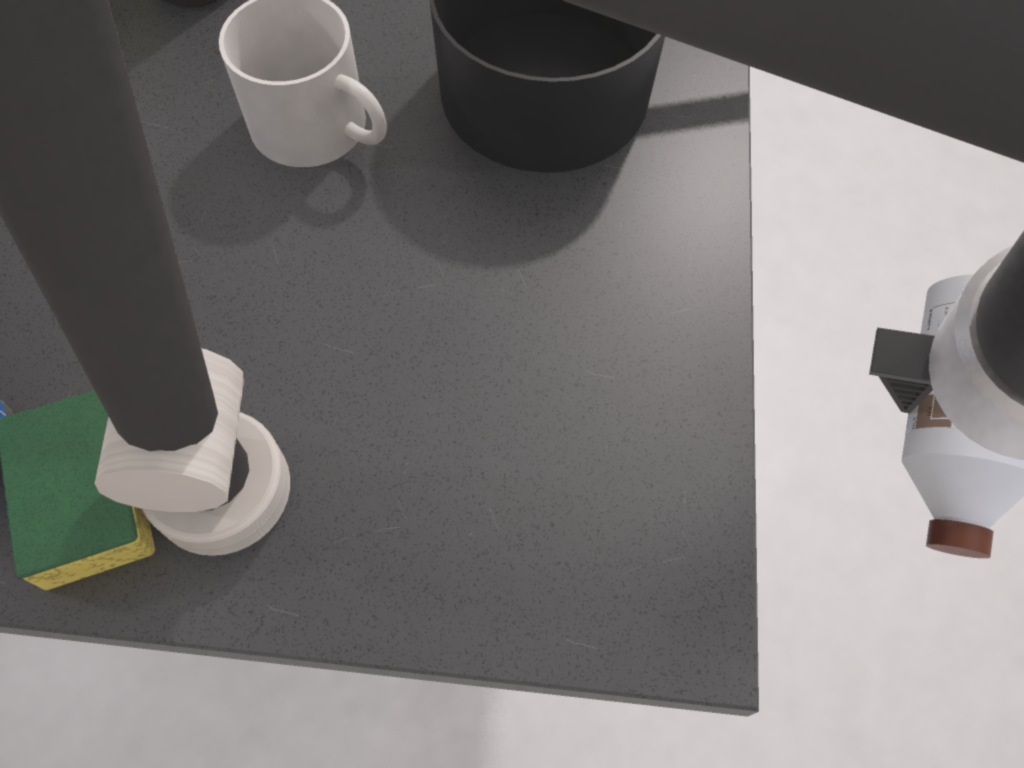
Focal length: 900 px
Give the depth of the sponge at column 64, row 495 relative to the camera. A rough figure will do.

52 cm.

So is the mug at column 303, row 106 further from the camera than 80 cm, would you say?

No.

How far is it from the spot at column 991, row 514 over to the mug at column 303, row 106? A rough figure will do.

49 cm.

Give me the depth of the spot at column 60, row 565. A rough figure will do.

51 cm.

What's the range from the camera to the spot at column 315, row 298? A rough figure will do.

63 cm.

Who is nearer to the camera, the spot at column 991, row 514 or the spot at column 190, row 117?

The spot at column 991, row 514.

